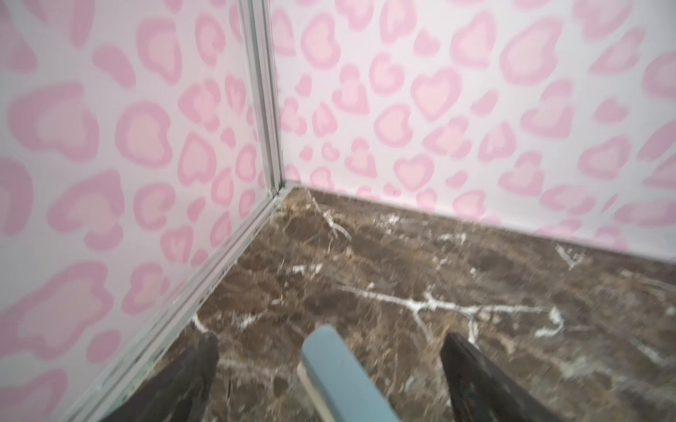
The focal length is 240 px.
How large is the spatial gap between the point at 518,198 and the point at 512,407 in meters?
0.47

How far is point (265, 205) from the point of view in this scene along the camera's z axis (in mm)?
496

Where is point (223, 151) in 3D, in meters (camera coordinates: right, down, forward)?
(-0.178, -0.093, 0.398)

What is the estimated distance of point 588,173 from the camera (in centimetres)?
37.0

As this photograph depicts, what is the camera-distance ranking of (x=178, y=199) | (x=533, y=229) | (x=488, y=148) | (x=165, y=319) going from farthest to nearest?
1. (x=533, y=229)
2. (x=488, y=148)
3. (x=178, y=199)
4. (x=165, y=319)

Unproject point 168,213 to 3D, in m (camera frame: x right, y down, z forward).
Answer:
(-0.219, 0.004, 0.323)

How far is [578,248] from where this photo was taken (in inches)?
15.11

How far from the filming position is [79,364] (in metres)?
0.25

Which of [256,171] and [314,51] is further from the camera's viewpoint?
[256,171]

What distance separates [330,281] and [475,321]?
183mm

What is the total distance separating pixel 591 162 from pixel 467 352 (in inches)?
18.46

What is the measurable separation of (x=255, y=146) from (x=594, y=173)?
57.7 cm

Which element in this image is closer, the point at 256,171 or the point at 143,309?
the point at 143,309

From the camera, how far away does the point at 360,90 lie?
1.349 feet

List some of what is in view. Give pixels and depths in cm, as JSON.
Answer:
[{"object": "blue-grey block", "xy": [340, 380], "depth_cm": 18.3}]

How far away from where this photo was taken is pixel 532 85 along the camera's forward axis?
0.34m

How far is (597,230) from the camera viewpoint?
40.7cm

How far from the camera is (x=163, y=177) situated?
1.011ft
